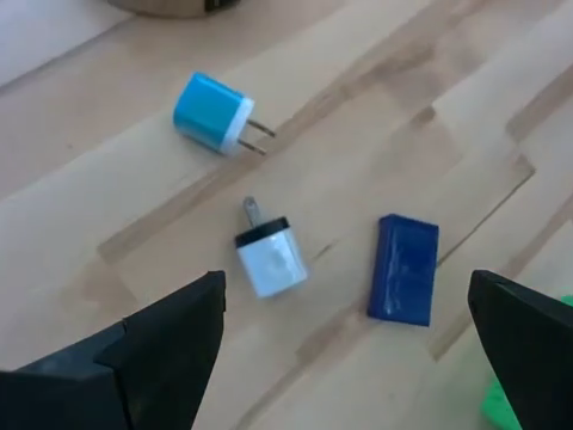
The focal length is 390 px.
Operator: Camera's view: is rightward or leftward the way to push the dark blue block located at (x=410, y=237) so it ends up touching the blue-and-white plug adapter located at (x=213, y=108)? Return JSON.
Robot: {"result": "leftward"}
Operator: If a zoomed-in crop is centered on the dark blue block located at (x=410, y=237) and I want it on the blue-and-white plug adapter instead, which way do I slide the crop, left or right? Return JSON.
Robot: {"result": "left"}
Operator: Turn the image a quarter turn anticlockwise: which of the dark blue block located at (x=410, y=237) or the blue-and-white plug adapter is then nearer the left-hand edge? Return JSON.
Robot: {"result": "the blue-and-white plug adapter"}
